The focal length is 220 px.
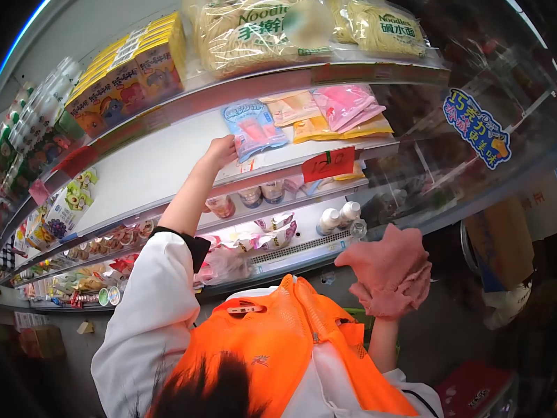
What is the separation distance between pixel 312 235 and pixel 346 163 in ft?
1.830

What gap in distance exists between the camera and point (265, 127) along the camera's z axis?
548mm

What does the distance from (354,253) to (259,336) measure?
21.7 cm

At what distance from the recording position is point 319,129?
0.543 metres

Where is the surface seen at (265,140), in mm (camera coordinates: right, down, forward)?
(-35, -174, 532)

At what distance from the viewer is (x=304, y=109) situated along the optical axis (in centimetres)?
54.4

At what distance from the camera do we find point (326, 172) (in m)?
0.573

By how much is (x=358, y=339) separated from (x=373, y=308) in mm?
181

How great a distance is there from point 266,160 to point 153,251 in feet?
1.195

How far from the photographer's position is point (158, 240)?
0.938 ft

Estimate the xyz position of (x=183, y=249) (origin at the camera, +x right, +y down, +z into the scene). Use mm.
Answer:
(-145, 61, 299)

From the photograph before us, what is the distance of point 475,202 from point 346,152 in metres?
0.375

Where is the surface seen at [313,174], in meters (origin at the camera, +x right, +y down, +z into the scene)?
(0.093, -0.093, 0.569)

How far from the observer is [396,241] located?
31.6 cm

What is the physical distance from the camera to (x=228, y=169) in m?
0.533

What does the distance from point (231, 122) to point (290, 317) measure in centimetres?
51.1

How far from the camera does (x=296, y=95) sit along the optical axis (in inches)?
21.85

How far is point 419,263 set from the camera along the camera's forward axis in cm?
32.3
